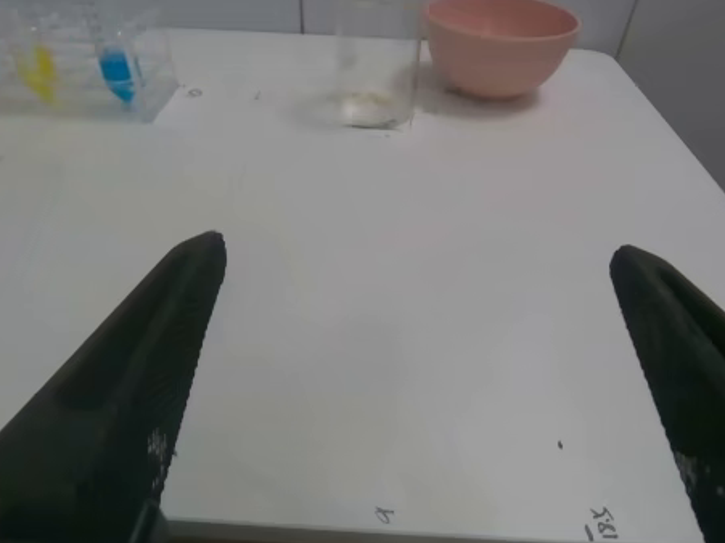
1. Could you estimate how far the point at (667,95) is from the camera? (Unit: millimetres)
691 millimetres
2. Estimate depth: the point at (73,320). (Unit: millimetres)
294 millimetres
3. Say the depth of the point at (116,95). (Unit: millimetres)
465 millimetres
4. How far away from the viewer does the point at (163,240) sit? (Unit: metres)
0.348 metres
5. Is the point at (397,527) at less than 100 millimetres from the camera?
No
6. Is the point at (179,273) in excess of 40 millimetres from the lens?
Yes
